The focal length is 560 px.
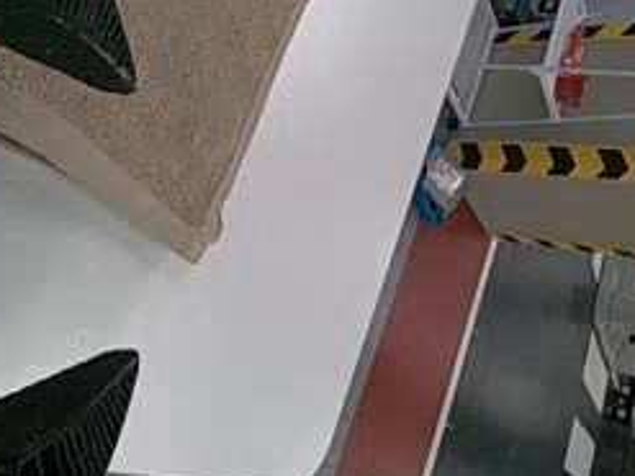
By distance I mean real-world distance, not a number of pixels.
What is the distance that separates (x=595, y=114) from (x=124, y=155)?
2.241 m

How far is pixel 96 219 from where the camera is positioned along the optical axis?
266 millimetres

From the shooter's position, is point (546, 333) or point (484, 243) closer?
point (484, 243)

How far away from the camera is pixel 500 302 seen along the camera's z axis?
336.2cm

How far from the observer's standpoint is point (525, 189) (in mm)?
2367

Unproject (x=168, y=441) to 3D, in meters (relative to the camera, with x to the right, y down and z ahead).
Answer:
(-0.082, 0.113, 0.319)

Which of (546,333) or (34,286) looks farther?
(546,333)

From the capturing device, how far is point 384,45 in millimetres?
441

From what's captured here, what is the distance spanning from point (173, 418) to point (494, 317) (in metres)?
3.221

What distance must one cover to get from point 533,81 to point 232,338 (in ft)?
7.552

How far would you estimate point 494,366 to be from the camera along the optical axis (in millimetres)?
3421

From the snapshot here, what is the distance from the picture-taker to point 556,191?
2288 mm

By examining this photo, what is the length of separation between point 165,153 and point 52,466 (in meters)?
0.167

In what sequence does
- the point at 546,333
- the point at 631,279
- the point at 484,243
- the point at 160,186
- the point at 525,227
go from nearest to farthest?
the point at 160,186 < the point at 525,227 < the point at 484,243 < the point at 546,333 < the point at 631,279

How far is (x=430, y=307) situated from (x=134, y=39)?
242.9 centimetres

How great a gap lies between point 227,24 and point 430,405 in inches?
104.65

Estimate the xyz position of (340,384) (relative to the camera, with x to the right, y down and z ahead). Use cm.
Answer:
(1.9, 11.8, 45.5)

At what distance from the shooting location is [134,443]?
30.1 cm

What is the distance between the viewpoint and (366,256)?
461 mm

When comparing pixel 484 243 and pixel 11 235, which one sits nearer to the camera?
pixel 11 235

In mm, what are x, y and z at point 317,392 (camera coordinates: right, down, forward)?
(1, 118, 432)

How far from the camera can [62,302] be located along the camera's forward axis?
0.259 metres

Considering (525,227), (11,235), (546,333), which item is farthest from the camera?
(546,333)
